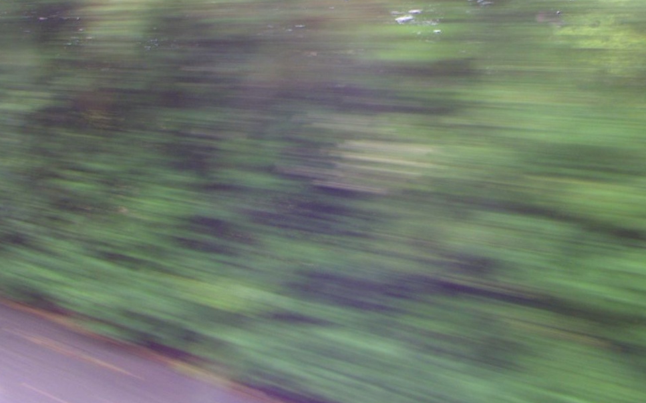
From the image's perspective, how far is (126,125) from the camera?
17.0ft

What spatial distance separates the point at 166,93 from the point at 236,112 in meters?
0.81

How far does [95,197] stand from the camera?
16.9 ft

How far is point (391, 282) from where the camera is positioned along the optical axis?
380 centimetres

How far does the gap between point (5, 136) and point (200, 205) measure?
2.12m

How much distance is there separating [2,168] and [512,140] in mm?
4676

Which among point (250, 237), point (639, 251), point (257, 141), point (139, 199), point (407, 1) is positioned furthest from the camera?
point (139, 199)

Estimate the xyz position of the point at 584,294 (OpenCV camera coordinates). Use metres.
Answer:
(1.34, 0.46, 3.36)

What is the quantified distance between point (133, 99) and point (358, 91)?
1886mm

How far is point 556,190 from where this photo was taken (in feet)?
10.7

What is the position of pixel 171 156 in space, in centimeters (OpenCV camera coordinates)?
(-114, -33, 497)

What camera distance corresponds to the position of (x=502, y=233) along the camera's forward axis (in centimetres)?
339

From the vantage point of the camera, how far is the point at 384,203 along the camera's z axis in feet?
12.8

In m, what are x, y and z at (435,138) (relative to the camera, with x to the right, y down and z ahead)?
(0.56, -0.30, 3.23)

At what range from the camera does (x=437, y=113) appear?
155 inches

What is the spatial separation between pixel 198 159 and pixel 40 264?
1.69 m

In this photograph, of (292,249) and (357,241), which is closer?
(292,249)

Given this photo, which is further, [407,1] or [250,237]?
[250,237]

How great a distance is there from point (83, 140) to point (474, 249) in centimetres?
330

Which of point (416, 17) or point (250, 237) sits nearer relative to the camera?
point (416, 17)

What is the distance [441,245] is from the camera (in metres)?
3.56

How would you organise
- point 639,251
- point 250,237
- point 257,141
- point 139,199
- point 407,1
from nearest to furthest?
point 407,1, point 639,251, point 257,141, point 250,237, point 139,199

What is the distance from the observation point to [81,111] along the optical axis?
17.6 ft
